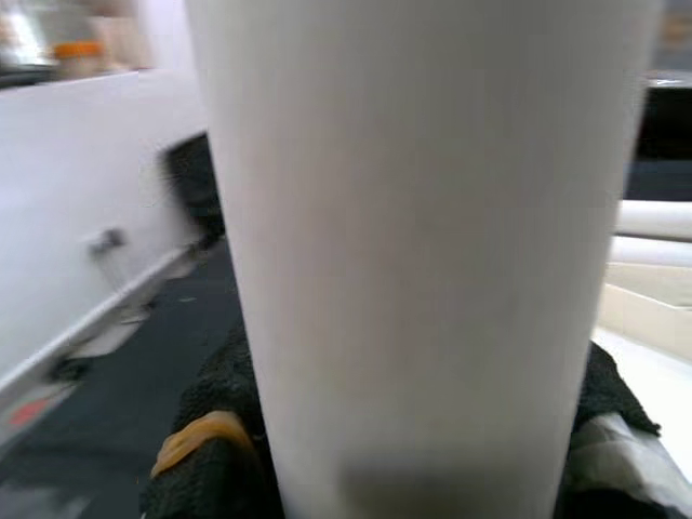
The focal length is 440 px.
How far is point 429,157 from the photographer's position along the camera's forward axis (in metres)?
0.041

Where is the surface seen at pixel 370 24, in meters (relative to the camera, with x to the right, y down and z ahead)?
(0.002, -0.019, 0.037)

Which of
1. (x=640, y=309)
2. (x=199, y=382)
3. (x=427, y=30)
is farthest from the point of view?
(x=640, y=309)

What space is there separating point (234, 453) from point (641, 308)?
0.273 m

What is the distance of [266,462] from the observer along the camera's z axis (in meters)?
0.063

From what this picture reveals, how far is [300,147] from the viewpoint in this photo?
42 mm

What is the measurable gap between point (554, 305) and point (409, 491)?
29mm

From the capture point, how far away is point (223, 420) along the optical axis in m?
0.061

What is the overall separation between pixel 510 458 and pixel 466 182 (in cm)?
3.6

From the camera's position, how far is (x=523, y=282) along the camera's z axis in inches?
1.85

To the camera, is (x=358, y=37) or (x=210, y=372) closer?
(x=358, y=37)

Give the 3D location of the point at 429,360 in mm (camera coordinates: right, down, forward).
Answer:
(9, 12, 50)

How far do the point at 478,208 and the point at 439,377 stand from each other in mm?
21

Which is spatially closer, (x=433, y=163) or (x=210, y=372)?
(x=433, y=163)

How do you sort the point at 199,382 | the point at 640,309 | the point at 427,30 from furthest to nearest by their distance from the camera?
the point at 640,309 > the point at 199,382 > the point at 427,30

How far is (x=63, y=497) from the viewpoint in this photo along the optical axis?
0.230m

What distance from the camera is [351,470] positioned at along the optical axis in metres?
0.054

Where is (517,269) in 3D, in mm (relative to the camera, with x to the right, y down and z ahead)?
(18, 2, 46)

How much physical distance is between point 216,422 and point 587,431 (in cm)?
5.3

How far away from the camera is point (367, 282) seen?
4.7 cm

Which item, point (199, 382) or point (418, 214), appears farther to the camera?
point (199, 382)

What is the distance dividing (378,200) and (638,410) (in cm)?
4.9

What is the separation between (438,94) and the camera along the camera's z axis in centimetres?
3.9
